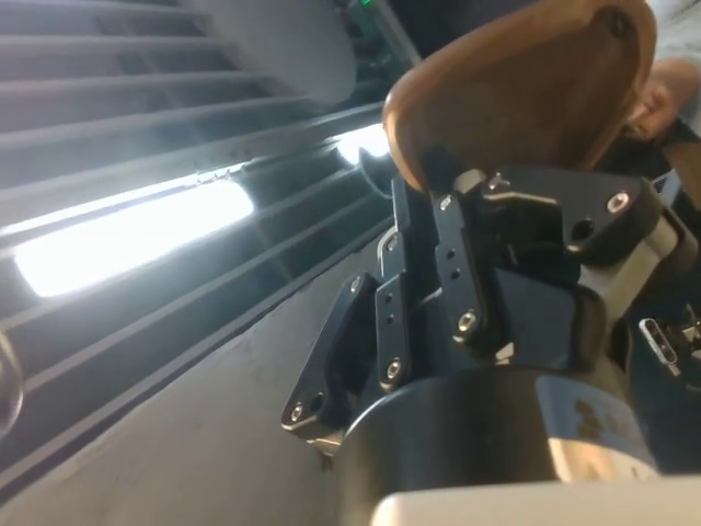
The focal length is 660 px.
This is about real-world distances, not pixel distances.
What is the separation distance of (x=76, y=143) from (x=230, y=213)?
0.59 m

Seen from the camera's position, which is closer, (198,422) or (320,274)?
(198,422)

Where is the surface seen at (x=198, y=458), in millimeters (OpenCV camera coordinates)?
(-437, 521, 1897)

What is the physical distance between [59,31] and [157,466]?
176.5 centimetres

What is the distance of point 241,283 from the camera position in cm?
254.7

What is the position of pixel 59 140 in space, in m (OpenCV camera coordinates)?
(-0.949, -0.434, 2.175)

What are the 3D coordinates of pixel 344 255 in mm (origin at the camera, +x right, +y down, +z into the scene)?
(-39, -88, 3095)

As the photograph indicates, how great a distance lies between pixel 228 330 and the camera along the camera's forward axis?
7.672ft

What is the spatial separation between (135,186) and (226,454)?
3.007 feet

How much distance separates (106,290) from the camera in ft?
6.72

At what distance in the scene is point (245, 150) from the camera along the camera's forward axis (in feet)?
9.17

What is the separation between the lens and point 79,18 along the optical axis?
8.658ft

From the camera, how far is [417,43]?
15.090 ft

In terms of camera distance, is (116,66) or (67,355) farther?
(116,66)

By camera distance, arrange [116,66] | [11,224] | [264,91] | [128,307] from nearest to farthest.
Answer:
[11,224] → [128,307] → [116,66] → [264,91]

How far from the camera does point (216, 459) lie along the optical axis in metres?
1.94

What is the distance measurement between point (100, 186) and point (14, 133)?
0.985 ft

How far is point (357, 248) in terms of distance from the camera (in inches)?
127.03

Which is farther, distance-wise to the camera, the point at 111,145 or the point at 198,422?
the point at 111,145

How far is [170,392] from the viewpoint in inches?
76.49

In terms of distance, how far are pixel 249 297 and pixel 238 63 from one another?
1.39 meters

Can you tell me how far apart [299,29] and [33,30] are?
168.2 cm

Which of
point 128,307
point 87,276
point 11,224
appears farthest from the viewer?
point 128,307
